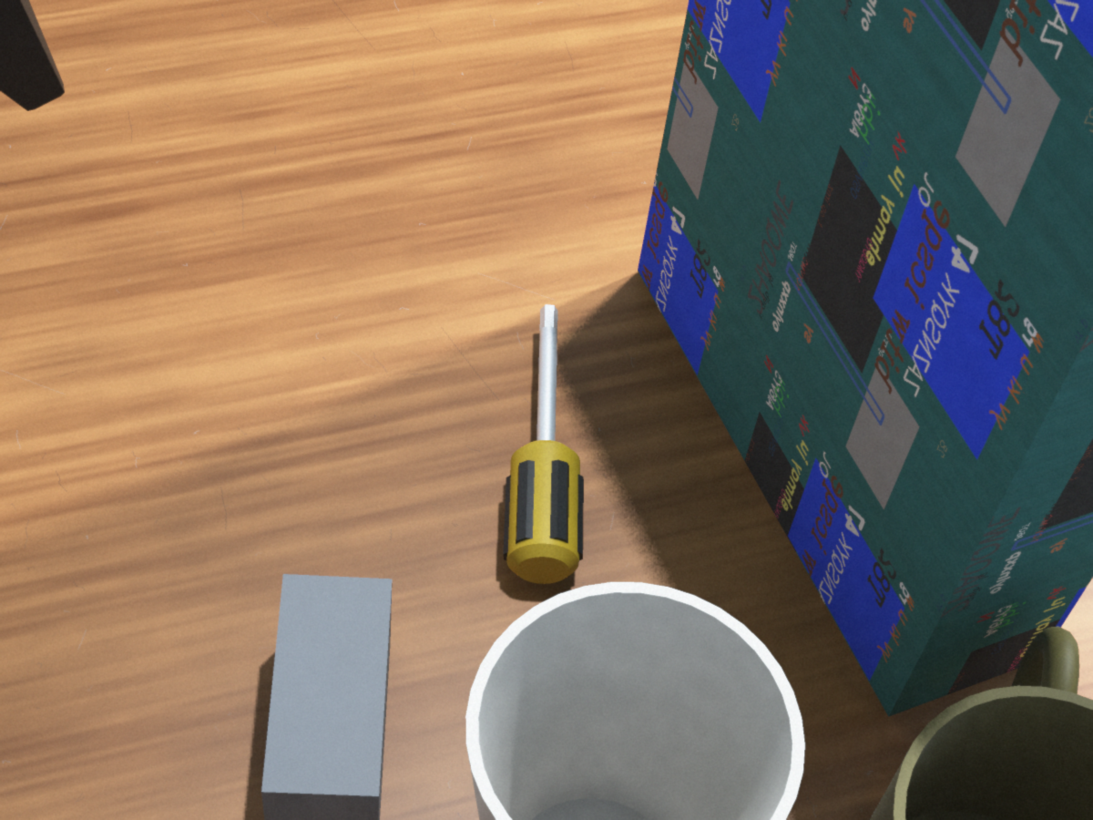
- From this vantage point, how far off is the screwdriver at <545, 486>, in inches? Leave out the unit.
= 23.4
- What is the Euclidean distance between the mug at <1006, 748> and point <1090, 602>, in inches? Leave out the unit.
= 4.1
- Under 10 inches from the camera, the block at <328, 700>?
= nope
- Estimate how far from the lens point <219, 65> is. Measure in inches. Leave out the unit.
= 28.4
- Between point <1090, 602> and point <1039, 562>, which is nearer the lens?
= point <1039, 562>
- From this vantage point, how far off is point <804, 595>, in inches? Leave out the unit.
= 23.9
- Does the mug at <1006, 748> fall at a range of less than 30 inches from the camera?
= yep
